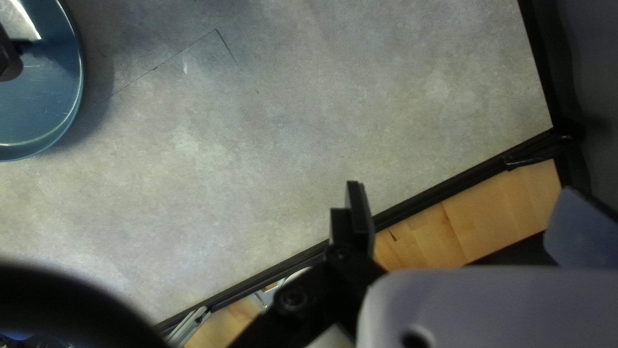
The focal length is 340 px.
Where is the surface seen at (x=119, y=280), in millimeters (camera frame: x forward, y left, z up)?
(492, 268, -158)

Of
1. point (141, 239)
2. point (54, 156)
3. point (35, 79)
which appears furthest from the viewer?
point (141, 239)

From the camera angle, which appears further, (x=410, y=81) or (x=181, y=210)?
(x=181, y=210)

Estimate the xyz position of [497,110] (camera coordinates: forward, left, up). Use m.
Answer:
(0.419, -0.236, 0.074)

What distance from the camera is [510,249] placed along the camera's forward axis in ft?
1.634

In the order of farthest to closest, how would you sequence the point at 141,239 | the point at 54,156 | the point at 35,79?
the point at 141,239, the point at 54,156, the point at 35,79

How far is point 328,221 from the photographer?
0.468 metres

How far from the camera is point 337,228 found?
12.4 centimetres

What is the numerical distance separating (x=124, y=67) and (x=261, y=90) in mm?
155

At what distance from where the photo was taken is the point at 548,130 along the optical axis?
426 mm

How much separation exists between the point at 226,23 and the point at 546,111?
0.396 metres

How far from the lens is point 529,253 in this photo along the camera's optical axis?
1.580ft

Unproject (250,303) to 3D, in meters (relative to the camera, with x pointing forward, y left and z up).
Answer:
(0.514, 0.082, -0.201)

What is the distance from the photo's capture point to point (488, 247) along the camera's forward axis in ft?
1.647

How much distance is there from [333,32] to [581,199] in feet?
1.003

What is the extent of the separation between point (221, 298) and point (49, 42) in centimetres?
38.6

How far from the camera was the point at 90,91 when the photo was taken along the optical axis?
1.285ft

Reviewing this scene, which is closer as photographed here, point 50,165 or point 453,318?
point 453,318

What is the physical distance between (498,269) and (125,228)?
482 mm

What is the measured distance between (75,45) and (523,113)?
1.726 feet

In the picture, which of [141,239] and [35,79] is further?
[141,239]

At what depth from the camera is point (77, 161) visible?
0.422m

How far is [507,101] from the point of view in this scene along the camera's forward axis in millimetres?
414
